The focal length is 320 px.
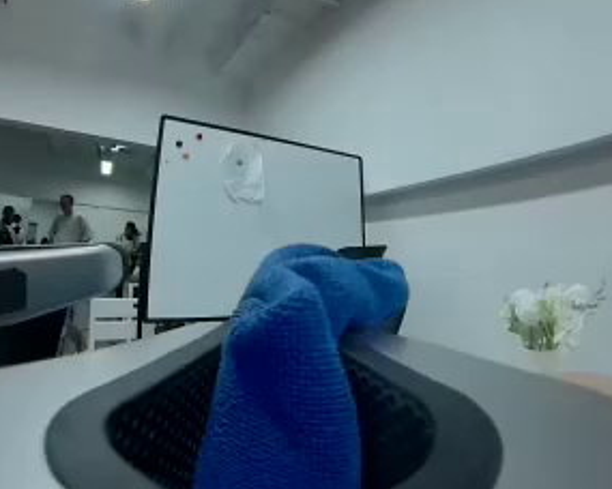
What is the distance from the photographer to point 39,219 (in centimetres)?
402.4

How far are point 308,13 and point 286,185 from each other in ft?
5.843

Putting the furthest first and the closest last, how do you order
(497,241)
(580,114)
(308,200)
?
(308,200) > (497,241) > (580,114)

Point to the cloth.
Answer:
[282,434]

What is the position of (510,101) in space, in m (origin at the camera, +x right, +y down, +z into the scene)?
(0.894, -0.572, 1.180)

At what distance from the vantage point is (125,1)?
2208 mm

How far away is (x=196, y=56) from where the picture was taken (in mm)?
3050

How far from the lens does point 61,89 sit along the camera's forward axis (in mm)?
2301

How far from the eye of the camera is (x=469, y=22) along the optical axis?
128.1 centimetres

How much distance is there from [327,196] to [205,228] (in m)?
0.713

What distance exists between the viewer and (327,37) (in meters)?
2.247

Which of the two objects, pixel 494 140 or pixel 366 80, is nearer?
pixel 494 140

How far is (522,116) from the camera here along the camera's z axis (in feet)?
3.747

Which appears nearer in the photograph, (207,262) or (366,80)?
(207,262)

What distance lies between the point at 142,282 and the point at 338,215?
106.4 centimetres

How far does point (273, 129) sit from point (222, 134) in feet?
5.394

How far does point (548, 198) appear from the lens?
121.1 cm

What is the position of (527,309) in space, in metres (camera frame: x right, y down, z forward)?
(0.328, 0.109, 0.446)
